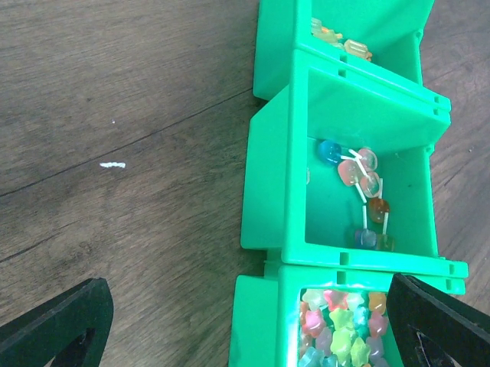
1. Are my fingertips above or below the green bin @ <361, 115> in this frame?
below
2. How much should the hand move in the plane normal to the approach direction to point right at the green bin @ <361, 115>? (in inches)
right by 3.3, up by 1.0
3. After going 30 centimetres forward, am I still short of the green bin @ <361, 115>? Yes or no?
no
